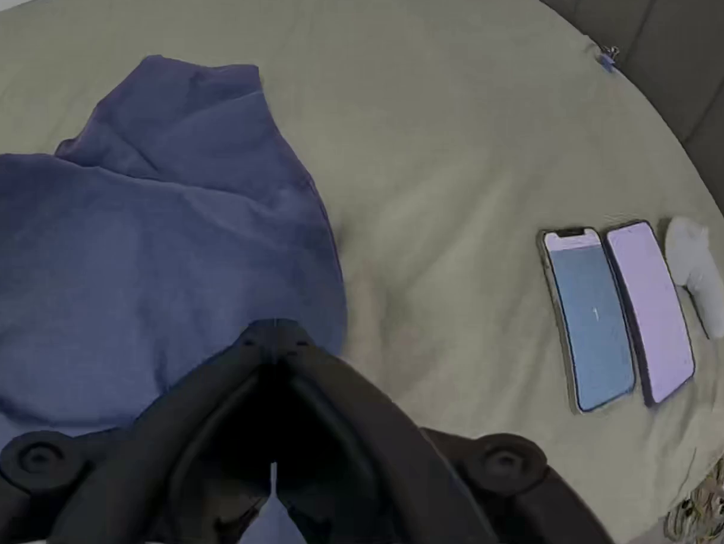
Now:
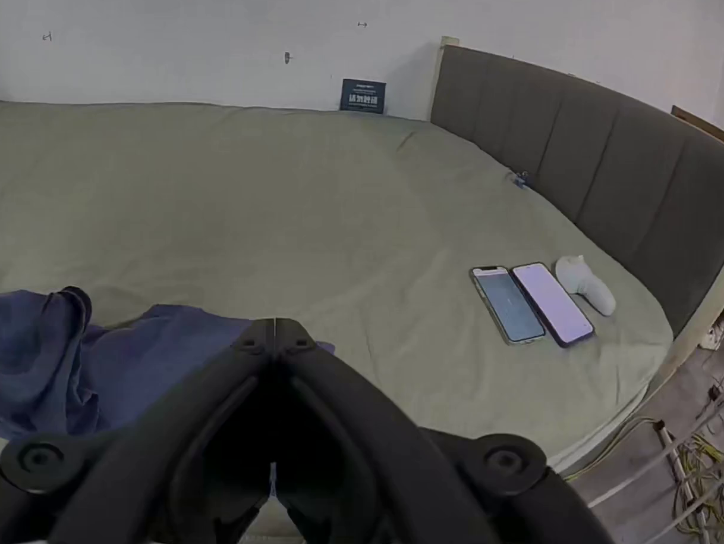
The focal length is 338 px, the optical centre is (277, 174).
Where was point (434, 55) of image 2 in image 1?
out of view
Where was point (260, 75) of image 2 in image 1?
out of view
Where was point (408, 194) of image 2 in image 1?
[434, 65]
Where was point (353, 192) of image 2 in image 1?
[337, 63]
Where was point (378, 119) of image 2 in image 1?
out of view
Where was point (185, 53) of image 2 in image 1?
out of view
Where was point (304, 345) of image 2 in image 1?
on the gripper
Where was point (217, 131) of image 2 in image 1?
out of view
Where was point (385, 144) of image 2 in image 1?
out of view
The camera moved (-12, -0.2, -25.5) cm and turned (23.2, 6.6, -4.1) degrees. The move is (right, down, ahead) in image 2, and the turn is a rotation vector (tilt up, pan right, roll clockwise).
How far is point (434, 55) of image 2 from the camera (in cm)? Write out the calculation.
In image 1: out of view, so can't triangulate
Depth ≈ 121.8 cm
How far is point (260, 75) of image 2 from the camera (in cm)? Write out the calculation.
In image 1: out of view, so can't triangulate
Depth ≈ 122.7 cm
